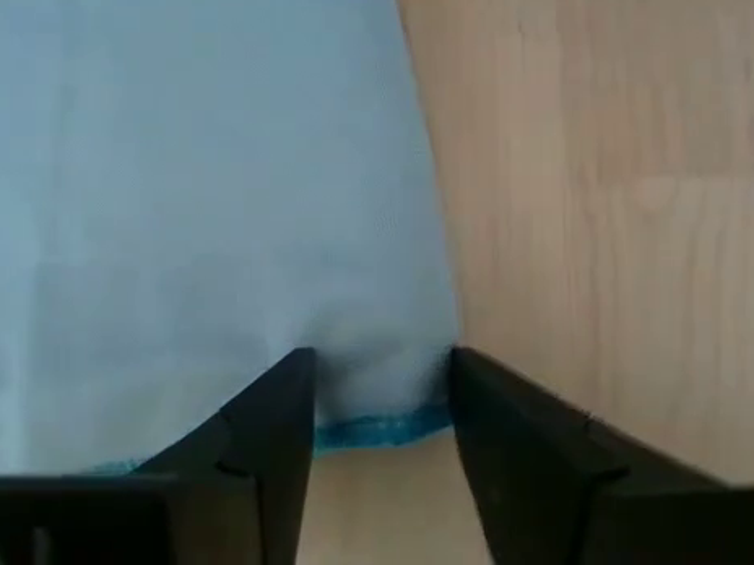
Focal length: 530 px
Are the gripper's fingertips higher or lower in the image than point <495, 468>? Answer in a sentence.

The gripper's fingertips are higher in the image.

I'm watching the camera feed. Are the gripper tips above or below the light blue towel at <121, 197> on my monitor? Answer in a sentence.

The gripper tips appear below the light blue towel at <121, 197> in the picture.

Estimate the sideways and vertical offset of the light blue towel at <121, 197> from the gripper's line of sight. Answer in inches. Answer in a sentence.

Translate 2.4 inches to the left and 1.2 inches up.

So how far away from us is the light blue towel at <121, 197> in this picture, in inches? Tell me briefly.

5.0 inches or so.

